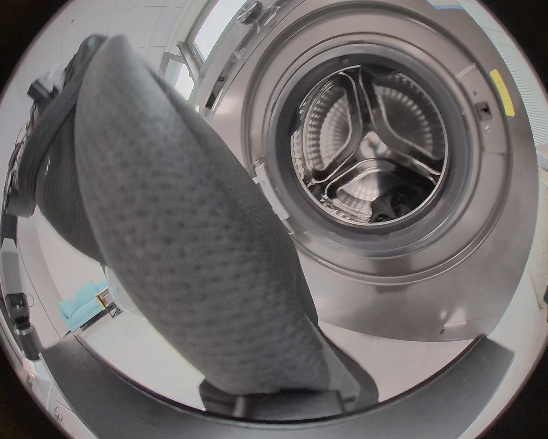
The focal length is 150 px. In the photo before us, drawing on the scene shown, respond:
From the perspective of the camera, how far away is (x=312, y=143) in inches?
19.98

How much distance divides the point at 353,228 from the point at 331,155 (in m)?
0.305

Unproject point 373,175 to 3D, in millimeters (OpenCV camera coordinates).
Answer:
(311, -139, 405)

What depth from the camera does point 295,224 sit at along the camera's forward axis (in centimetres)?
32.1

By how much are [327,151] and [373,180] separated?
0.600 ft

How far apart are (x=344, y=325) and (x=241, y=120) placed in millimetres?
594

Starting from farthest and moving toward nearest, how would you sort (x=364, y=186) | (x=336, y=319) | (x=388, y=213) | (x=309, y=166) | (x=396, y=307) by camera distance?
(x=309, y=166)
(x=364, y=186)
(x=336, y=319)
(x=388, y=213)
(x=396, y=307)

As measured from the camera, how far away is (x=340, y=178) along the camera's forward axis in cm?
48.7

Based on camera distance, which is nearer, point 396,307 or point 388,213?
point 396,307

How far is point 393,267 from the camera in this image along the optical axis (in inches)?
8.07

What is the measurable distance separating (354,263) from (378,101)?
44.2cm

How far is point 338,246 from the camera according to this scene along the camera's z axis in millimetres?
263

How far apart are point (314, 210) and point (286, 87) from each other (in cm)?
24.0

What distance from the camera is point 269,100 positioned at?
0.223 metres

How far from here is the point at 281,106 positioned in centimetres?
20.9

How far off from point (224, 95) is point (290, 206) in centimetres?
29.6

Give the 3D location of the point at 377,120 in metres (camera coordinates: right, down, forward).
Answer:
(0.287, -0.277, 0.315)

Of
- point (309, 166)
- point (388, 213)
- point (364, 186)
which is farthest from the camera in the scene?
point (309, 166)

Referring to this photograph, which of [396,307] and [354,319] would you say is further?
[354,319]

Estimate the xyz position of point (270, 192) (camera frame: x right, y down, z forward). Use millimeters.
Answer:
(-9, -59, 322)

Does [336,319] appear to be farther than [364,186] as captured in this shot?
No

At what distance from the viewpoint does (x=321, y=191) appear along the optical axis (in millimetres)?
552

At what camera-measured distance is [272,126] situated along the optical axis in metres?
0.238
